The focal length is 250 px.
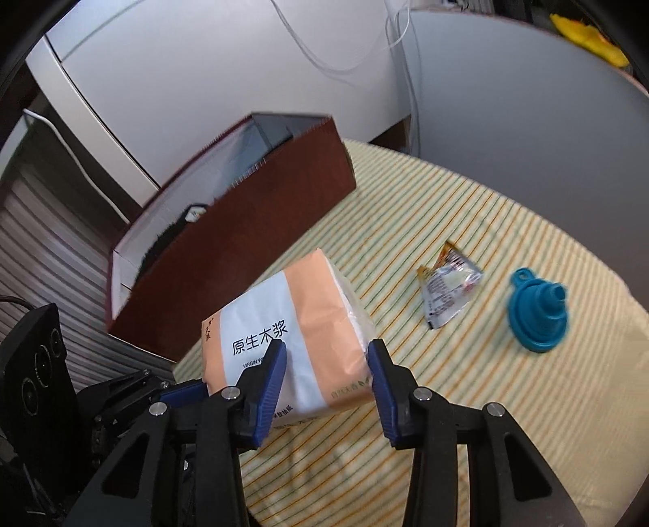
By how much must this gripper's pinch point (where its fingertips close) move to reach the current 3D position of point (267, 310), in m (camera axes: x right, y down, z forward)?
(-0.034, -0.019, 0.009)

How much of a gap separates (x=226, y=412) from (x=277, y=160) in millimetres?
203

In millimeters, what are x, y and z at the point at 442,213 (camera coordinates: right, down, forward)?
(120, -70, 232)

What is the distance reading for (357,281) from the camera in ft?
0.743

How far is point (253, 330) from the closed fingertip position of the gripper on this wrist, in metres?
0.044

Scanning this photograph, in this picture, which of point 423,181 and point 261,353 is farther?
point 423,181

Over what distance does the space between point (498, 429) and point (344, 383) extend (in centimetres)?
7.1

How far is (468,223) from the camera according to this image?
217 millimetres

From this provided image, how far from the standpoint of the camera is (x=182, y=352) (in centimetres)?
24.7

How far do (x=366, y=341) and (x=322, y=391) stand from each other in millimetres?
32

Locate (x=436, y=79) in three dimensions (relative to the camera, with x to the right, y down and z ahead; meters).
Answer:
(0.265, -0.484, 0.412)

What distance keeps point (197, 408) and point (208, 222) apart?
0.166m

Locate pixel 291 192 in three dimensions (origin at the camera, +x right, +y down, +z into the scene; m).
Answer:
(-0.034, -0.087, 0.234)

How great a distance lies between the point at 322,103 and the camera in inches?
15.75

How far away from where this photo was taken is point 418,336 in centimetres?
18.4

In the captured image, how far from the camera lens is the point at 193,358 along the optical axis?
24.5 centimetres

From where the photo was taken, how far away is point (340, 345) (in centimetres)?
11.4

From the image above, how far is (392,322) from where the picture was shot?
19.7 centimetres

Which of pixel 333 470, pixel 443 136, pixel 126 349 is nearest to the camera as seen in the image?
pixel 333 470

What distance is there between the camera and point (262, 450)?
0.571 feet

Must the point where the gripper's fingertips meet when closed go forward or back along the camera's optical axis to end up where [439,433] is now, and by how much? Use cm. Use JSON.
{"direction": "back", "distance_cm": 7.4}

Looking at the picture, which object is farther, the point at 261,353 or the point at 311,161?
the point at 311,161

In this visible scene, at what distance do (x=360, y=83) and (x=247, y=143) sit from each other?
0.301 m

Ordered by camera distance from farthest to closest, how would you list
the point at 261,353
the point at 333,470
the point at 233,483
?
the point at 333,470
the point at 261,353
the point at 233,483

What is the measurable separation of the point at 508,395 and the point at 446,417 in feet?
0.435

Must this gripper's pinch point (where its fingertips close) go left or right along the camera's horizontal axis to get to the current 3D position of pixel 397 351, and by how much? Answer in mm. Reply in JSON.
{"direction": "right", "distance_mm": 55}

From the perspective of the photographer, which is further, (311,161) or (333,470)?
(311,161)
